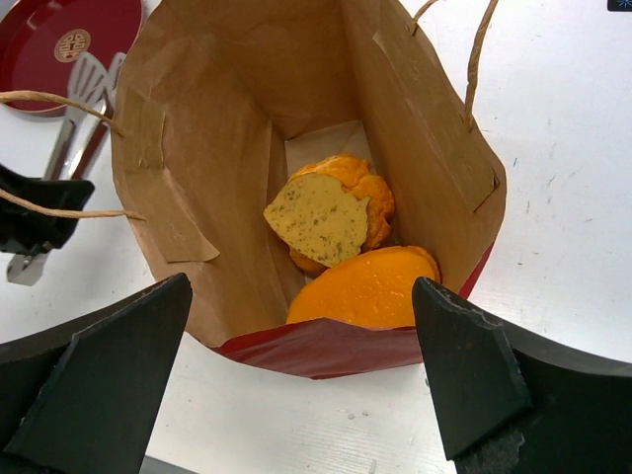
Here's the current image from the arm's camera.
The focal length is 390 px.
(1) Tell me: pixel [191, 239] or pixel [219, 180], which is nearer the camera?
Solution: pixel [191, 239]
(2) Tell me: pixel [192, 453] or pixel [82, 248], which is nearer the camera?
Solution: pixel [192, 453]
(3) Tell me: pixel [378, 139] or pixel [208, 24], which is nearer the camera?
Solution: pixel [208, 24]
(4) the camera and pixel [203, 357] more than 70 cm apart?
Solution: nope
